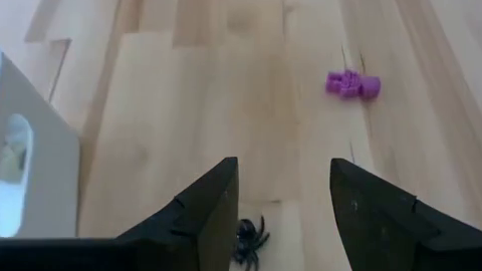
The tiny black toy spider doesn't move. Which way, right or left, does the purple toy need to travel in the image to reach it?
left
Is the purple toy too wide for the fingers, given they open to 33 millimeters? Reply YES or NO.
NO
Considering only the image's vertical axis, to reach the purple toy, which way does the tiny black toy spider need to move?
up
